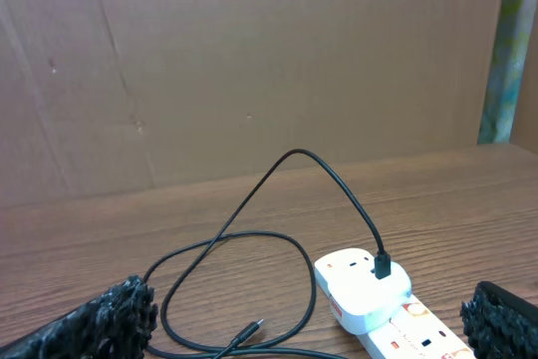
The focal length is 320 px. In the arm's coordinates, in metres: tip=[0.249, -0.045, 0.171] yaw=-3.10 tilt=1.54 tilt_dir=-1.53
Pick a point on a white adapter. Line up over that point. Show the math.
White adapter: at (366, 298)
Spot straight below the gripper: below the image
Offset right in the image ≈ 0.032 m
Offset up in the image ≈ 0.124 m
Image right, in the arm's axes = (cos(yaw), sin(yaw)) = (cos(-3.10), sin(-3.10)) = (-0.999, -0.042)
Image up, in the arm's axes = (-sin(yaw), cos(yaw)) = (0.042, -0.999)
Move = offset right × image right + offset up × image up = 0.032 × (-0.999, -0.042) + 0.124 × (0.042, -0.999) = (-0.027, -0.125) m
Target = tip + move = (0.249, -0.045) + (-0.027, -0.125) = (0.222, -0.170) m
Length of the move = √((-0.027)² + (-0.125)²) = 0.128 m
Lined up to begin with (within 0.02 m)? 0.128 ≥ 0.02, so no
